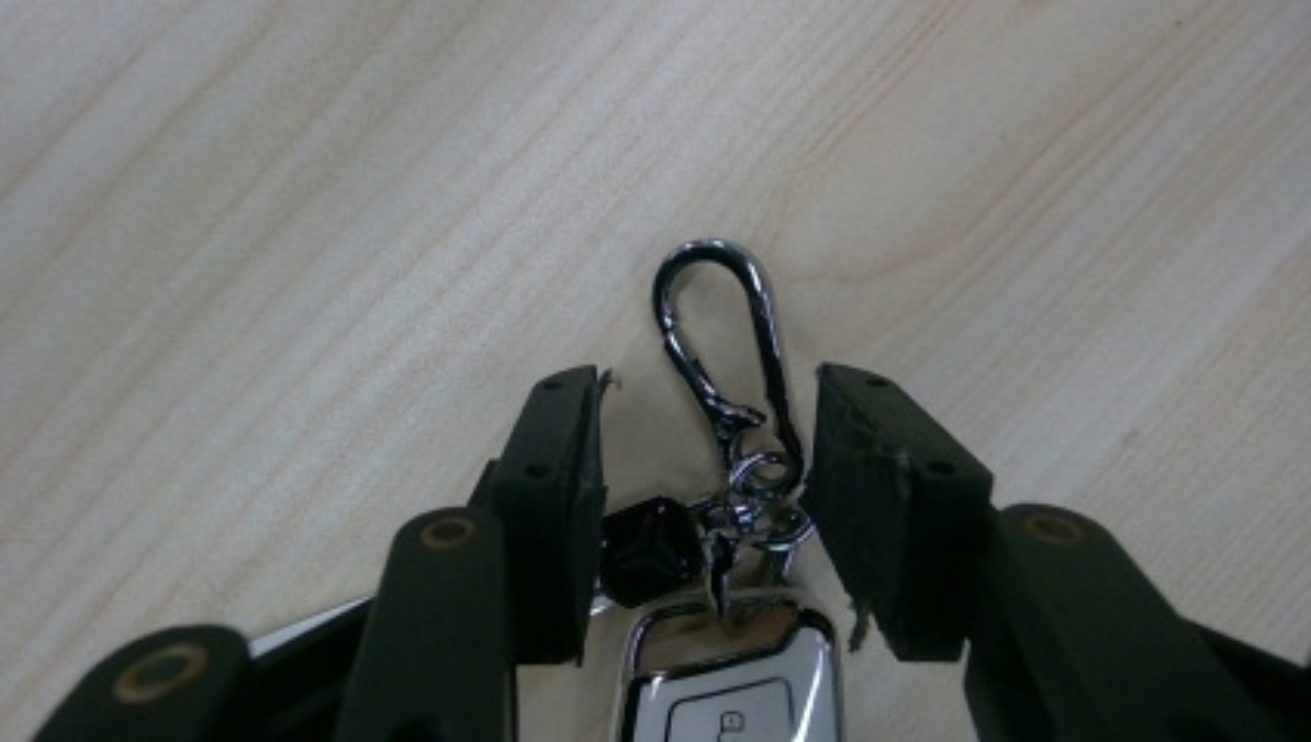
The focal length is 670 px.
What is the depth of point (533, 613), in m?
0.07
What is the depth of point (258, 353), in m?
0.12
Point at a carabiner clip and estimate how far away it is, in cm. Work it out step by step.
Position in the image: (734, 418)
Opposite edges: (700, 243), (751, 492)
Size in the image = √((751 - 700)² + (492 - 243)²) = 254 px
Actual size ≈ 4.4 cm
Distance from the camera = focal length × actual size / size in the image = 670 × 4.4 / 254 = 11.6 cm
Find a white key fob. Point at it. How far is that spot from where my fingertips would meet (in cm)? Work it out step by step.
Where the fingertips would meet: pixel (713, 415), depth ≈ 11.4 cm
White key fob: pixel (734, 684), depth ≈ 10.8 cm
Ahead = object depth - fingertip depth = 10.8 - 11.4 = -0.6 cm
Right of the fingertips ≈ 0.3 cm
Down from the fingertips ≈ 4.3 cm
Distance = √(ahead² + right² + down²) = √((-0.6)² + 0.3² + 4.3²) = 4.4 cm
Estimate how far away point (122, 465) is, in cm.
12.0
